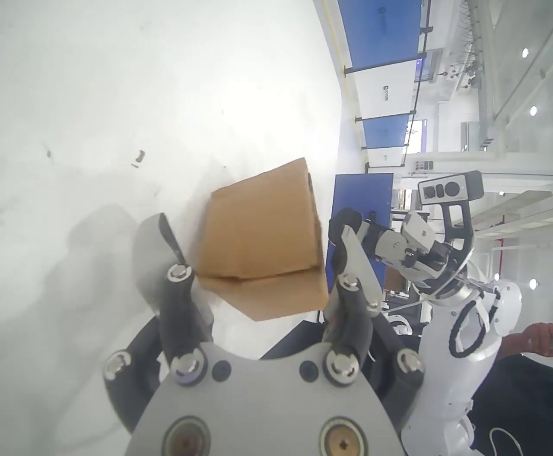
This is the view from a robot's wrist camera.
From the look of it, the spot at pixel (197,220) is 16.9 cm from the camera.
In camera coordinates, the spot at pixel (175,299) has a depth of 7.9 cm.
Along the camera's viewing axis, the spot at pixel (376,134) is 474.7 cm out.
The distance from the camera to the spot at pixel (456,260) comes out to 23.9 cm.
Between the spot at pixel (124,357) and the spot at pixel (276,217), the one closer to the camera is the spot at pixel (124,357).
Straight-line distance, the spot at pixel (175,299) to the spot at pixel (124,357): 2.5 cm.
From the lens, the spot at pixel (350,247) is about 11.6 cm away.
